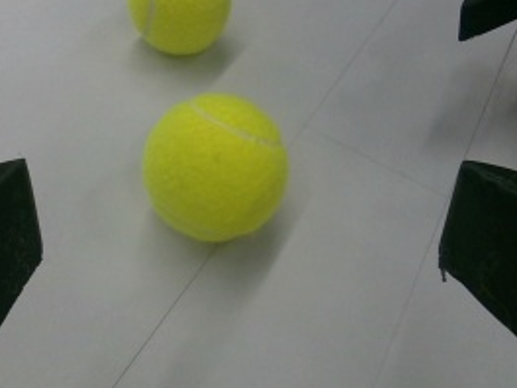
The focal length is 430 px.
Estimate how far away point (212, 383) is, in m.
0.177
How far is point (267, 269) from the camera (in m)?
0.208
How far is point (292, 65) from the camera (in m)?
0.296
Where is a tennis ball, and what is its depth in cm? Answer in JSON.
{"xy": [214, 149], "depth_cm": 16.7}
